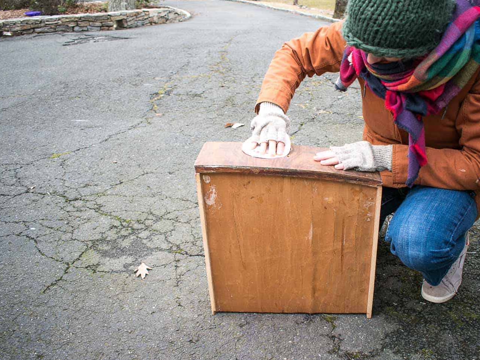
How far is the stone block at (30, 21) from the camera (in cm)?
906.2
